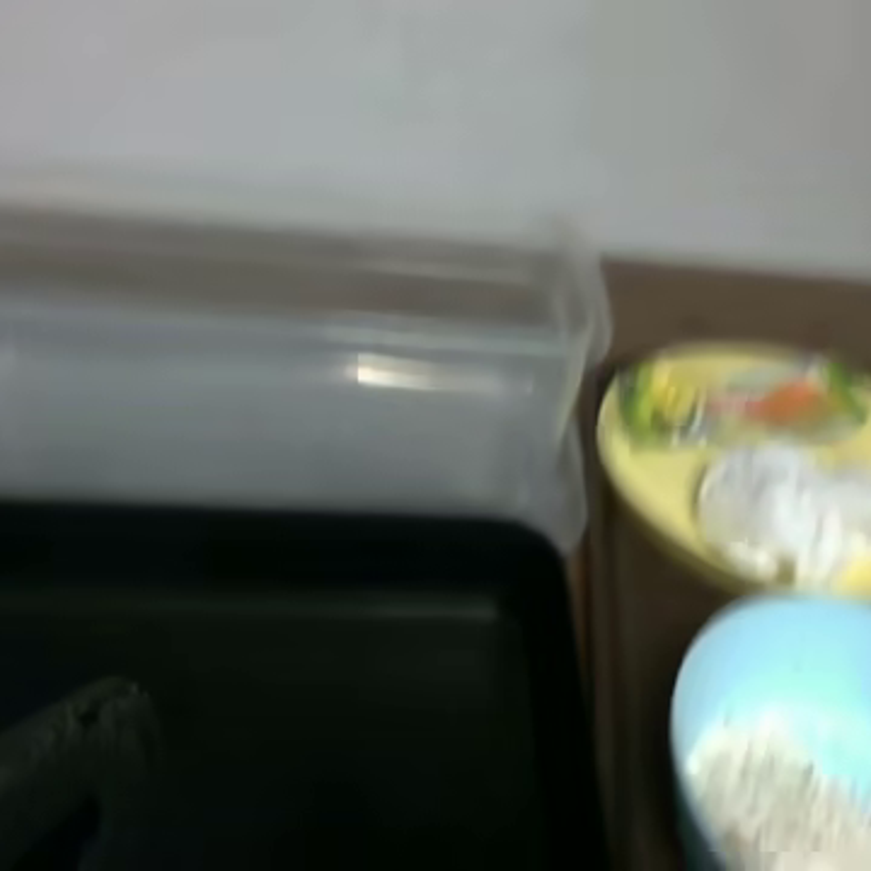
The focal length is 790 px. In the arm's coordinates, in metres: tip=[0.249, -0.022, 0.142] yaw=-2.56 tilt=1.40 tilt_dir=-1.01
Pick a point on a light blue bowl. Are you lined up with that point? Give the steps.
Light blue bowl: at (811, 656)
Going straight down, the gripper lands: below the picture
Error right in the picture ~ 0.125 m
Error up in the picture ~ 0.126 m
Picture right, in the arm's axes = (cos(yaw), sin(yaw)) = (cos(-2.56), sin(-2.56)) = (-0.836, -0.549)
Picture up, in the arm's axes = (-sin(yaw), cos(yaw)) = (0.549, -0.836)
Move = error right * picture right + error up * picture up = 0.125 * (-0.836, -0.549) + 0.126 * (0.549, -0.836) = (-0.035, -0.174) m
New position = tip + move = (0.249, -0.022) + (-0.035, -0.174) = (0.214, -0.196) m
Length of the move = sqrt((-0.035)**2 + (-0.174)**2) = 0.177 m
Lined up (within 0.02 m)? 0.177 >= 0.02, so no
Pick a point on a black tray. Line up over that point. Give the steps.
Black tray: at (344, 644)
Going straight down, the gripper lands: below the picture
Error right in the picture ~ -0.044 m
Error up in the picture ~ 0.132 m
Picture right, in the arm's axes = (cos(yaw), sin(yaw)) = (cos(-2.56), sin(-2.56)) = (-0.836, -0.549)
Picture up, in the arm's axes = (-sin(yaw), cos(yaw)) = (0.549, -0.836)
Move = error right * picture right + error up * picture up = -0.044 * (-0.836, -0.549) + 0.132 * (0.549, -0.836) = (0.109, -0.086) m
New position = tip + move = (0.249, -0.022) + (0.109, -0.086) = (0.358, -0.108) m
Length of the move = sqrt(0.109**2 + (-0.086)**2) = 0.139 m
Already lined up (within 0.02 m)? 0.139 >= 0.02, so no
